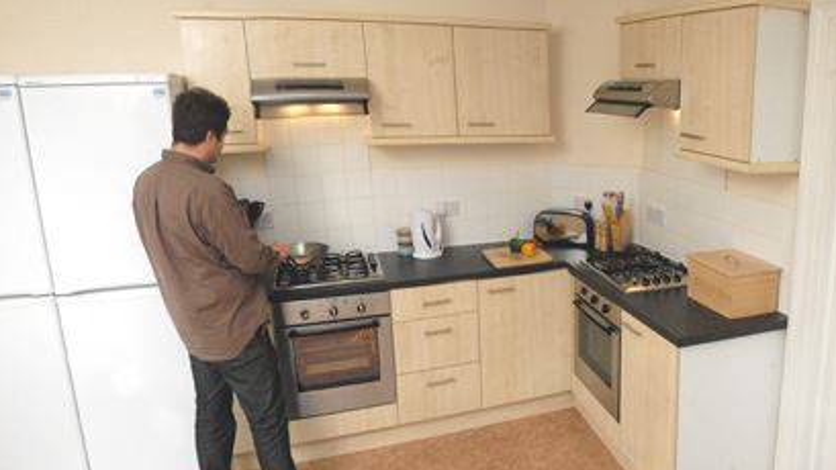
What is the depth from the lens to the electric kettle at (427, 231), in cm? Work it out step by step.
Edges: (426, 209), (426, 259)
True size across the line of sight ≈ 25.1 cm
Apparent size = 259 - 209 = 50 px
Focal length ≈ 680 px
Distance = focal length × true size / apparent size = 680 × 25.1 / 50 = 341.4 cm
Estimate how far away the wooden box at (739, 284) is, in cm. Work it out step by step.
Edges: (686, 284), (780, 284)
True size across the line of sight ≈ 34.1 cm
Apparent size = 780 - 686 = 94 px
Distance = focal length × true size / apparent size = 680 × 34.1 / 94 = 246.7 cm
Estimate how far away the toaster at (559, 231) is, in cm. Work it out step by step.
Edges: (532, 226), (594, 229)
True size across the line of sight ≈ 32.6 cm
Apparent size = √((594 - 532)² + (229 - 226)²) = 62 px
Distance = focal length × true size / apparent size = 680 × 32.6 / 62 = 357.5 cm
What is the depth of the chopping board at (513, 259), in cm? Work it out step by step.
Edges: (484, 257), (553, 258)
True size across the line of sight ≈ 33.3 cm
Apparent size = √((553 - 484)² + (258 - 257)²) = 69 px
Distance = focal length × true size / apparent size = 680 × 33.3 / 69 = 328.2 cm
